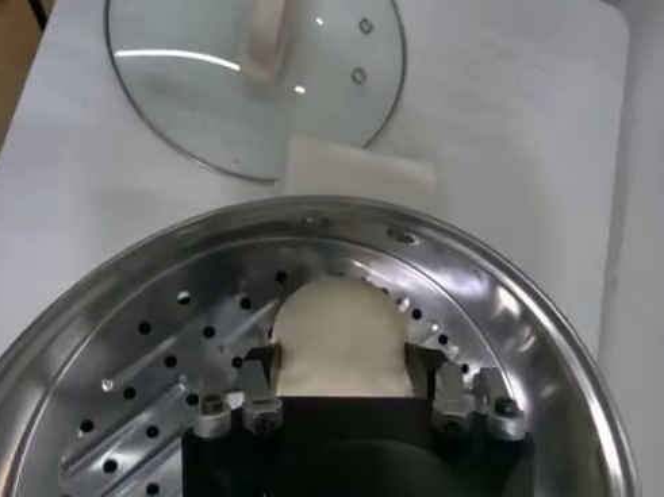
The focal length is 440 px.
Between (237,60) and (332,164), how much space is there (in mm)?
256

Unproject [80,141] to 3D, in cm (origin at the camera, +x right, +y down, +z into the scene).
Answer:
(-21.6, -9.2, 37.3)

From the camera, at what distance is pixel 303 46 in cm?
41.8

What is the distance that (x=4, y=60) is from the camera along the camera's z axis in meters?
1.048

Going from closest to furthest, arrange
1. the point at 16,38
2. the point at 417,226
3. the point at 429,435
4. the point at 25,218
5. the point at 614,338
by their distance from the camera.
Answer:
the point at 429,435, the point at 417,226, the point at 25,218, the point at 614,338, the point at 16,38

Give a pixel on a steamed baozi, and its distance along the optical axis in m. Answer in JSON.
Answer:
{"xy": [341, 338], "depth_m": 0.219}

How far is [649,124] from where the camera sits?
19.15 inches

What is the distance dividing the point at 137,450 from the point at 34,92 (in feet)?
1.043

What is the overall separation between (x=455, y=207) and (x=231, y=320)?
0.273 meters

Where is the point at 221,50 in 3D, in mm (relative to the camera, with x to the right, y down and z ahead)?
(-102, -182, 403)

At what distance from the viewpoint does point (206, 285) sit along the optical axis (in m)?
0.249

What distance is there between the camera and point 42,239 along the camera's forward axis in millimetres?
356

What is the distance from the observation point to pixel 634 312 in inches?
17.58

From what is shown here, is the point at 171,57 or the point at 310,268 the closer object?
the point at 310,268

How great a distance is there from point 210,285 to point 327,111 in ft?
0.758

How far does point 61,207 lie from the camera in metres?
0.363

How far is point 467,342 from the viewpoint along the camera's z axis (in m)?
0.251

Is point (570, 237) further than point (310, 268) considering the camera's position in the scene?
Yes
